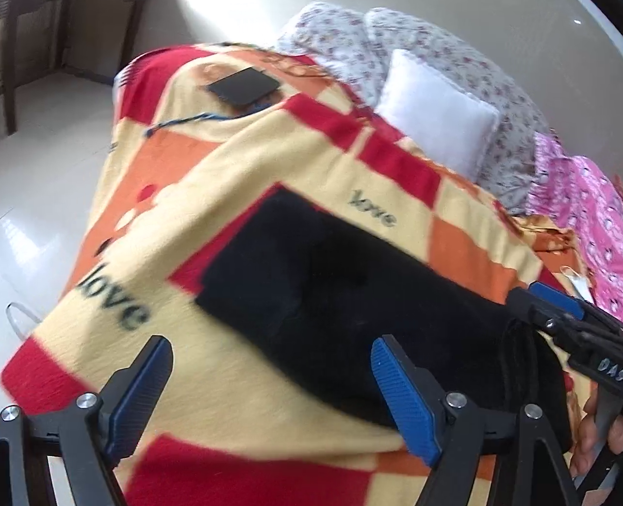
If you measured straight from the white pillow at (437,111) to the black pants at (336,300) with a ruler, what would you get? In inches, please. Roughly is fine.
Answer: about 32 in
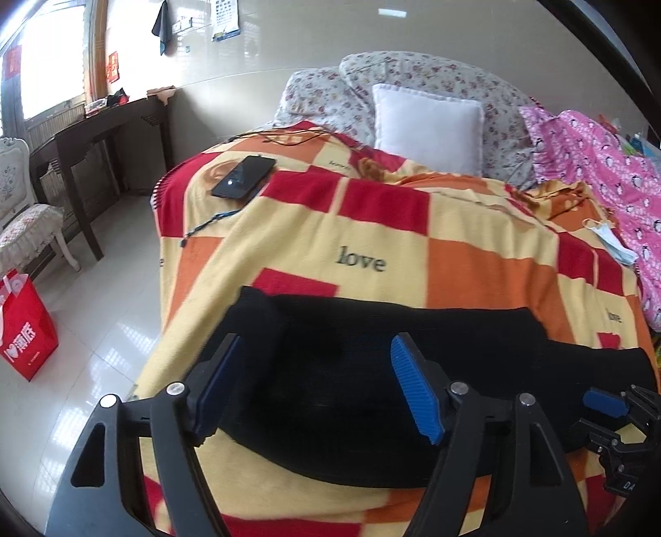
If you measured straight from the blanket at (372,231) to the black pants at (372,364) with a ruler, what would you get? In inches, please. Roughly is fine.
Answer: about 7 in
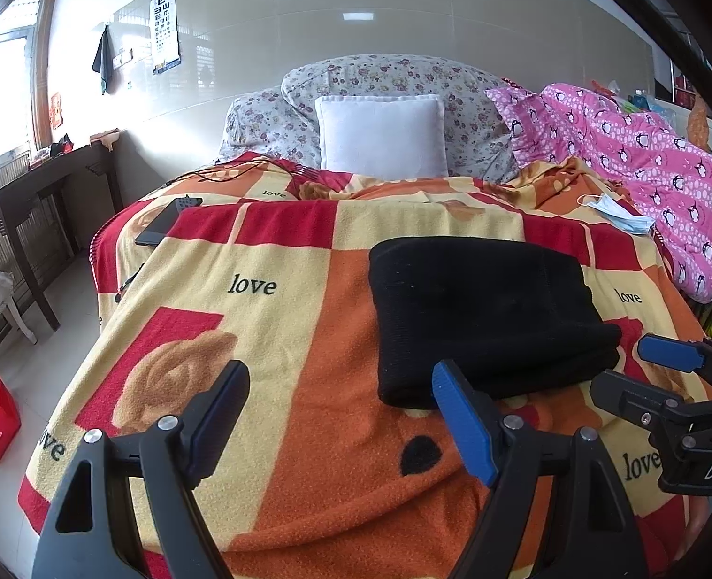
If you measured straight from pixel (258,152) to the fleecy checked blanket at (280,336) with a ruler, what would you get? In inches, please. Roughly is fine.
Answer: about 34 in
